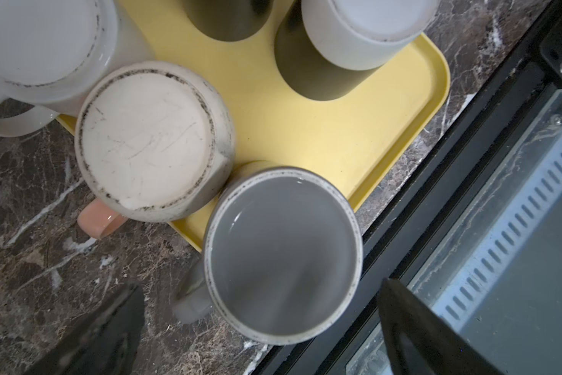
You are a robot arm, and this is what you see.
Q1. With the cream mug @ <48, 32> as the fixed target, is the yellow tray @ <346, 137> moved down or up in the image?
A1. Up.

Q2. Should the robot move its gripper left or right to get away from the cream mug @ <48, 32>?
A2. Right.

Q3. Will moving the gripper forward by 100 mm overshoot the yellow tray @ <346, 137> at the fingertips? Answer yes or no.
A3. No.

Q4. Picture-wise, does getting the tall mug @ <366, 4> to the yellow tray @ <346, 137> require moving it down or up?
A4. Down.

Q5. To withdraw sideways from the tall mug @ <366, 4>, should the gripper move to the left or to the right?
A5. Left.

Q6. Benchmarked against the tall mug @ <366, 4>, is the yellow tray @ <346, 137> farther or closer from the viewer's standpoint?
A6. Farther.

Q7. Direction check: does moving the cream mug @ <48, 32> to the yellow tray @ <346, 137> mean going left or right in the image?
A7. Right.

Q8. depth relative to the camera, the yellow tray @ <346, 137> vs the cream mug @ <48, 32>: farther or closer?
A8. Farther.

